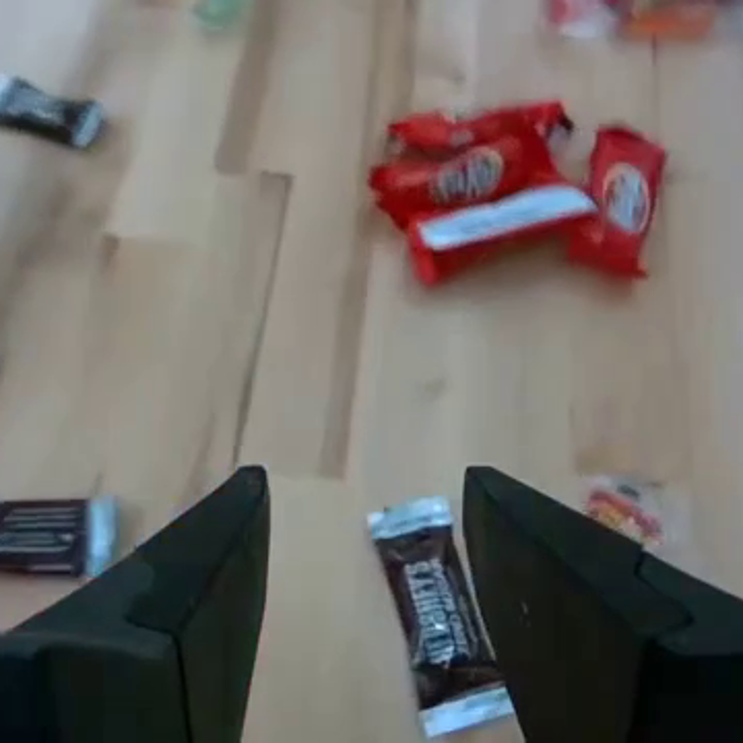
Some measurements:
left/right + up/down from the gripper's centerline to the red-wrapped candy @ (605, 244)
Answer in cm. 11.8 cm right and 1.2 cm up
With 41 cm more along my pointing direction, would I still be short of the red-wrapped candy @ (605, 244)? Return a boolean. false
